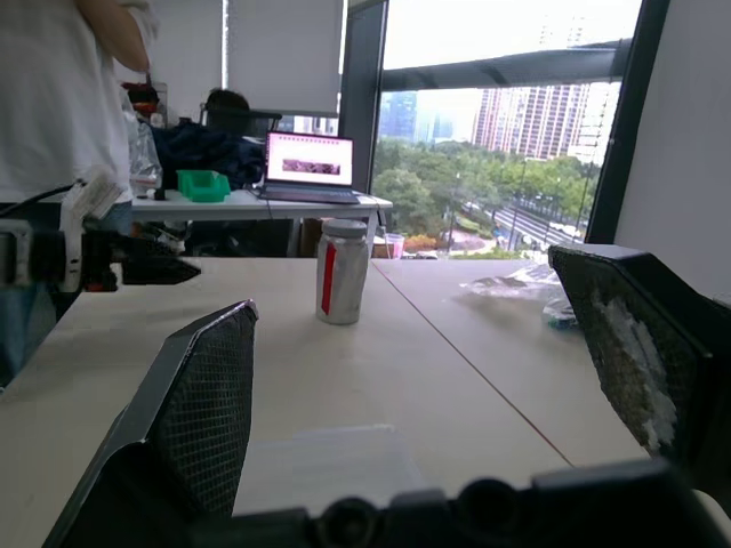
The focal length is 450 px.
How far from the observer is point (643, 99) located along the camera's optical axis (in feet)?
2.728

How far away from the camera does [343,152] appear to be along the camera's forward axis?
165.1cm

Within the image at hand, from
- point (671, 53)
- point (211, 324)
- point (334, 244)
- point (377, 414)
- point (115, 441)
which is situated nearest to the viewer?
point (115, 441)

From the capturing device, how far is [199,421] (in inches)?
2.76

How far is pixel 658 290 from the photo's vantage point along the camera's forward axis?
2.66 inches

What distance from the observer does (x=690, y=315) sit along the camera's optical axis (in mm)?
63

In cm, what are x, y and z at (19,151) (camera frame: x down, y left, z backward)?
(-24.6, 67.3, -88.2)

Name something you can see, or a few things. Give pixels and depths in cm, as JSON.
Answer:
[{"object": "open laptop", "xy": [310, 167], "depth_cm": 162.6}, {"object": "white shirt", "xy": [63, 103], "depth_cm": 88.4}]

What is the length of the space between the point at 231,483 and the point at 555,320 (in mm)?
564

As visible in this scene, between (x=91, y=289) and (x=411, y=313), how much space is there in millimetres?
363

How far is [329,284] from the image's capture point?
1.687 feet

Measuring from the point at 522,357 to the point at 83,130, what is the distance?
93.6 cm

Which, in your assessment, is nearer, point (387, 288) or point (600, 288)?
point (600, 288)

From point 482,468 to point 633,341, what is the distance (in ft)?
0.921

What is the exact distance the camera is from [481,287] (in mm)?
667

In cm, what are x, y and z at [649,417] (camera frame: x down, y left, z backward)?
(2.2, -4.4, -6.8)

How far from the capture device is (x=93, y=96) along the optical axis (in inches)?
36.10

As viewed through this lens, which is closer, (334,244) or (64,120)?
(334,244)
